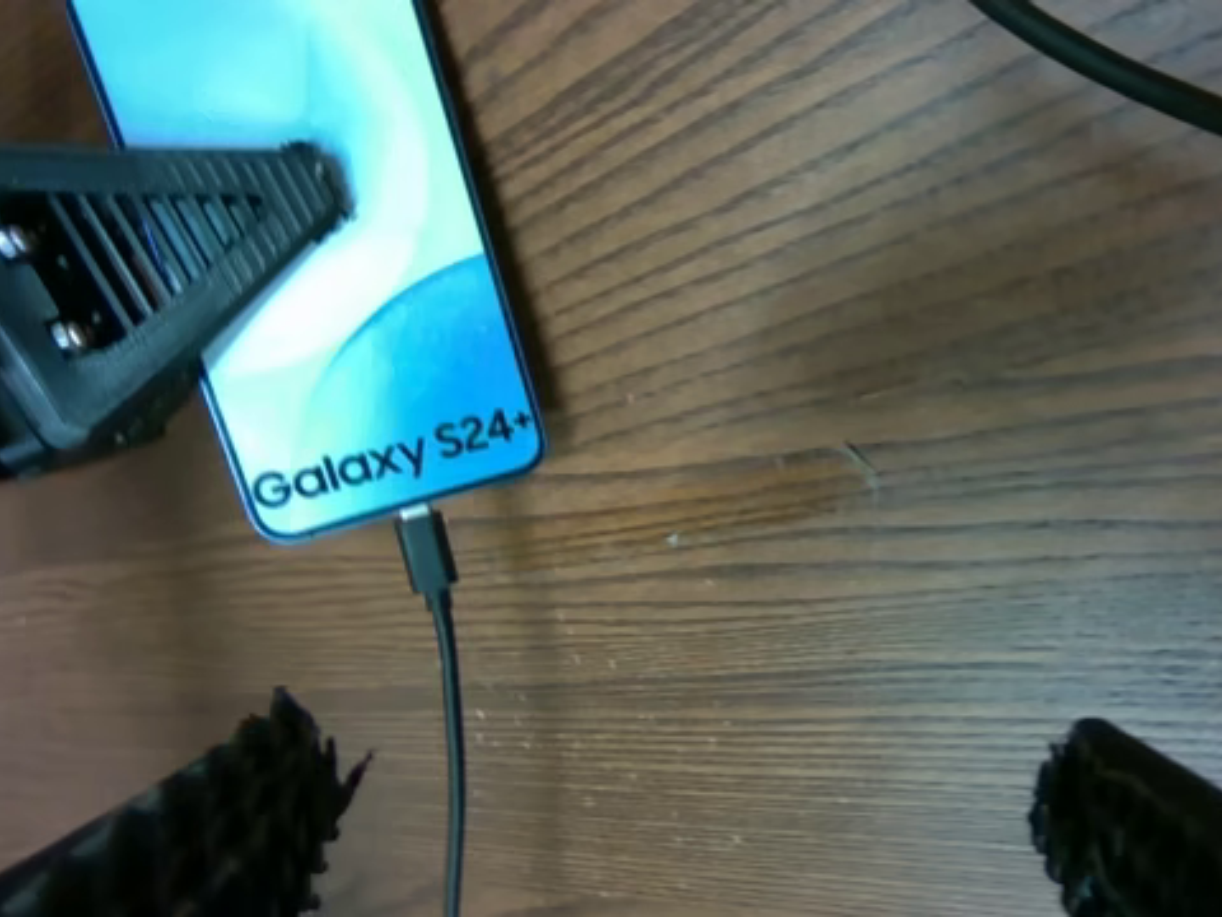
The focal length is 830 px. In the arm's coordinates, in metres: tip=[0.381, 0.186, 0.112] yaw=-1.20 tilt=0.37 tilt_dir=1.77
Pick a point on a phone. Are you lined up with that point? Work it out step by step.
Phone: pixel (365, 373)
Where the gripper would land: (891, 435)
Offset right in the image ≈ -0.127 m
Offset up in the image ≈ 0.011 m
Image right, in the arm's axes = (cos(yaw), sin(yaw)) = (cos(-1.20), sin(-1.20)) = (0.362, -0.932)
Image up, in the arm's axes = (-sin(yaw), cos(yaw)) = (0.932, 0.362)
Move = offset right × image right + offset up × image up = -0.127 × (0.362, -0.932) + 0.011 × (0.932, 0.362) = (-0.036, 0.122) m
Goal = tip + move = (0.381, 0.186) + (-0.036, 0.122) = (0.345, 0.308) m
Distance to move = √((-0.036)² + 0.122²) = 0.127 m
Lined up (within 0.02 m)? 0.127 ≥ 0.02, so no
